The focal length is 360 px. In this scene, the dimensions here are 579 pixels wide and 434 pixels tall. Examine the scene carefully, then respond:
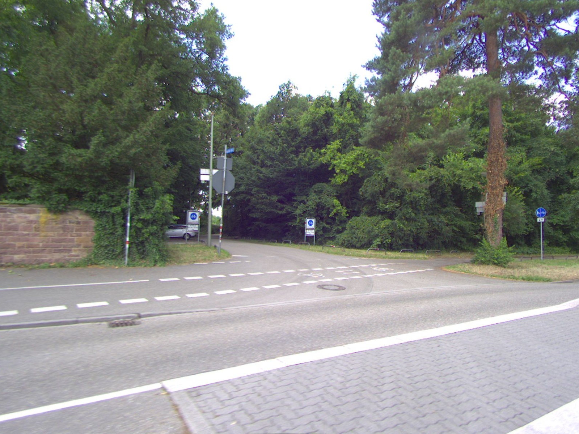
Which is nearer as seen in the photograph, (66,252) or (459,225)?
(66,252)

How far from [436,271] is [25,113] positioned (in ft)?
46.4

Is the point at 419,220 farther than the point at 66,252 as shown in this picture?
Yes

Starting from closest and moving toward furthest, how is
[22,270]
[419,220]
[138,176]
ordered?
[22,270]
[138,176]
[419,220]

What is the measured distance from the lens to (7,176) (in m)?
11.6

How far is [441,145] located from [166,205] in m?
10.4

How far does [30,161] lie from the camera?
9.81m

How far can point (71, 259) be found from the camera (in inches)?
410

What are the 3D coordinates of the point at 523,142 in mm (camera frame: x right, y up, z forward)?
(21424, 6546, 32718)

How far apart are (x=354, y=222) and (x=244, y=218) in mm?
25640

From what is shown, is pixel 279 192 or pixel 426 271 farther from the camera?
pixel 279 192

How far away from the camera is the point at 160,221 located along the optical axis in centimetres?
1203

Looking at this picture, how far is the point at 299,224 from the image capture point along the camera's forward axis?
27.9 metres

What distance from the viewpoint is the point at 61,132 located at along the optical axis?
11685 millimetres

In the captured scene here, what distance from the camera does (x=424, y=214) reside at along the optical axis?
24.9m

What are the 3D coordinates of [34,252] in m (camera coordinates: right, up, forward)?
(-7.25, -0.97, 10.07)

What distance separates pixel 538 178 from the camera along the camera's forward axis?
1346 inches

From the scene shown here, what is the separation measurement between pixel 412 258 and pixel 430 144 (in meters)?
6.48

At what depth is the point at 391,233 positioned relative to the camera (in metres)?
24.4

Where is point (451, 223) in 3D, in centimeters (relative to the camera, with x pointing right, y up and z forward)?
(1245, -47, 2748)

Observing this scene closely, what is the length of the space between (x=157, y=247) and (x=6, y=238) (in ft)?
13.0

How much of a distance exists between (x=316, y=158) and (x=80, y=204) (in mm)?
20317

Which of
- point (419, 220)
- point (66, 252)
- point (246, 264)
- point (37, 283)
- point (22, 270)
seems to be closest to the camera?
point (37, 283)
